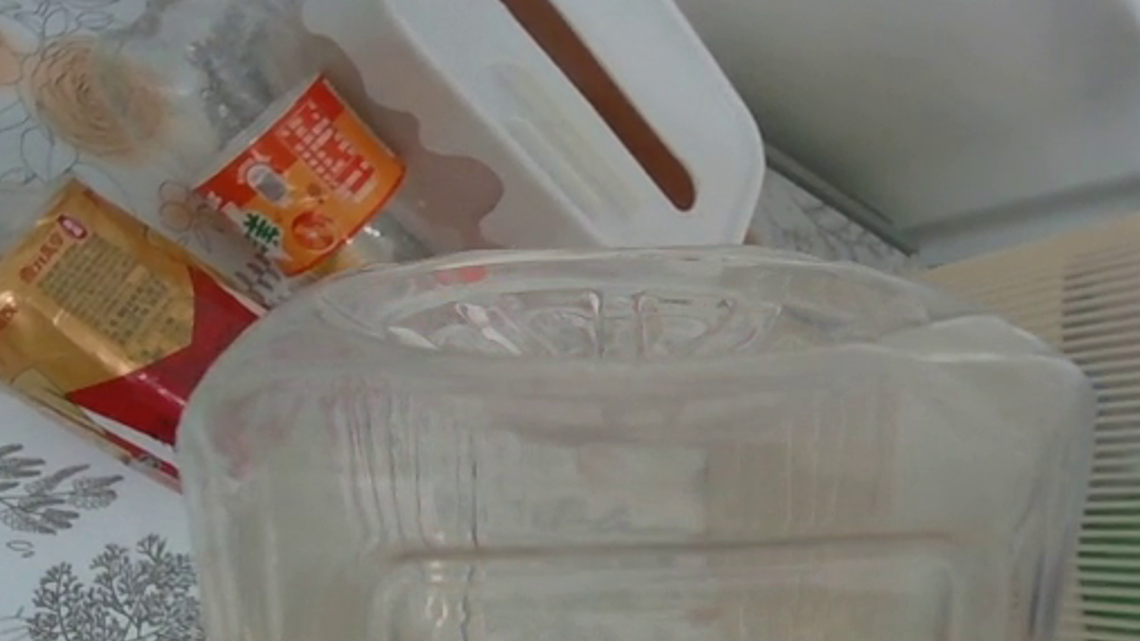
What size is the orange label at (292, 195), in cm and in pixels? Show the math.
Real size ≈ 5.3 cm
Edges: (247, 238), (366, 127)
Size in the image = √((366 - 247)² + (238 - 127)²) = 163 px
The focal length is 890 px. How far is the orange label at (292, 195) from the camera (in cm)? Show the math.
Distance = focal length × real size / size in the image = 890 × 5.3 / 163 = 28.9 cm
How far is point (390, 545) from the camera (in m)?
0.06
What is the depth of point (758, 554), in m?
0.07
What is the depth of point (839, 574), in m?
0.07
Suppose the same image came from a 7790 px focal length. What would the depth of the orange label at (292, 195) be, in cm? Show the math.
Distance = focal length × real size / size in the image = 7790 × 5.3 / 163 = 253.3 cm
